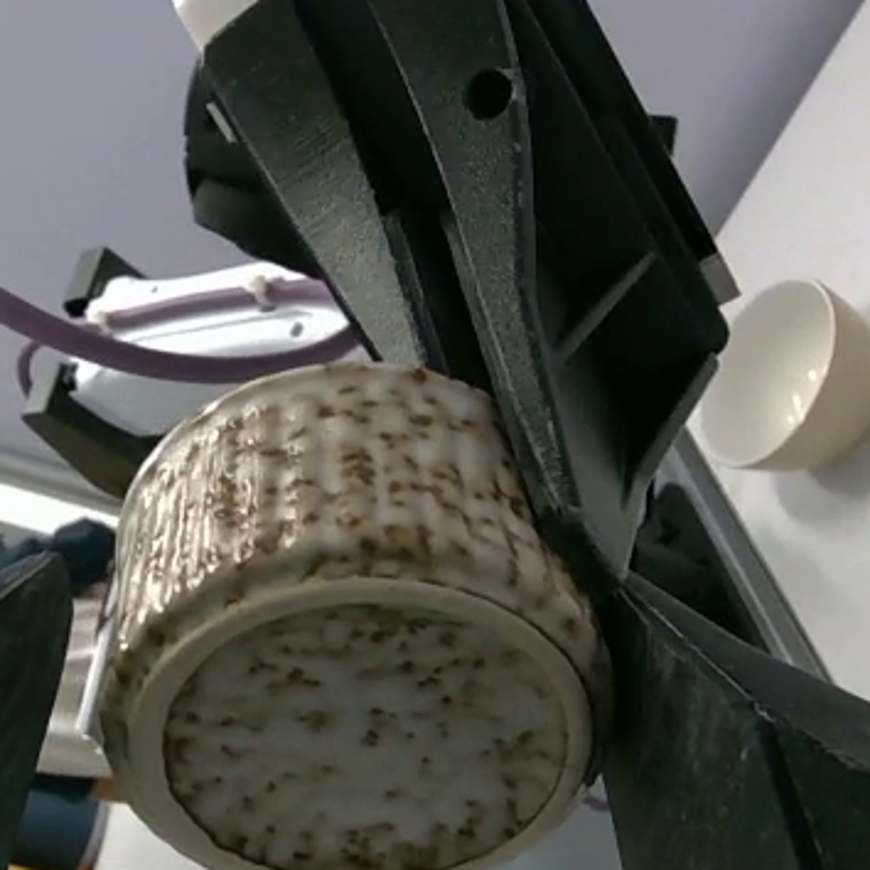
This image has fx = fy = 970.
Camera-to-speckled beige cup at x=352, y=706 range?
[A] 2.5 inches
[B] 8.7 inches
[C] 4.7 inches
[D] 16.4 inches
Answer: C
Looking at the image, how far left or right of the fingertips is the speckled beige cup at x=352, y=706?
Answer: Right: 0.2 inches
